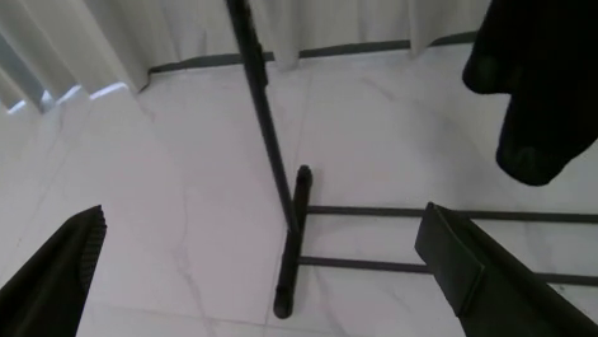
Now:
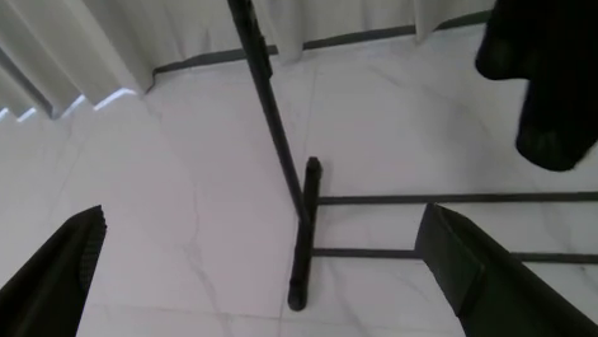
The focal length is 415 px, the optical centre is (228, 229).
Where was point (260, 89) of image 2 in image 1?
[255, 97]
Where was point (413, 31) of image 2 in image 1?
[408, 45]
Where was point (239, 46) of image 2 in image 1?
[236, 51]
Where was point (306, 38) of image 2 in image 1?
[303, 47]
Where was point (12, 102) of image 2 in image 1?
[2, 94]
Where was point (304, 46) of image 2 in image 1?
[300, 54]
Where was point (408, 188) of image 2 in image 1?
[396, 201]
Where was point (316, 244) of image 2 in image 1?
[304, 253]
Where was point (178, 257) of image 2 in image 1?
[165, 259]
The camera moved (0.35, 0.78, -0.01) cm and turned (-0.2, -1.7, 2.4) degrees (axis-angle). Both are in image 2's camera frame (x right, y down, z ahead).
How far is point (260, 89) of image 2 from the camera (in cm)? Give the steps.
Same point in image 1: (255, 97)
Lens distortion: small
With the camera's turn undone = (255, 97) rotated by (0.2, 1.7, -2.4) degrees = (262, 94)
Shift in y = 94 - 89 = 5 px, too small to triangulate
Depth by eye ≈ 62.5 cm
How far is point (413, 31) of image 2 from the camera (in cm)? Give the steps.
Same point in image 1: (408, 45)
Lens distortion: small
With the camera's turn undone = (408, 45) rotated by (0.2, 1.7, -2.4) degrees = (415, 33)
Shift in x = 415 - 413 = 2 px, too small to triangulate
Depth by eye ≈ 121.4 cm
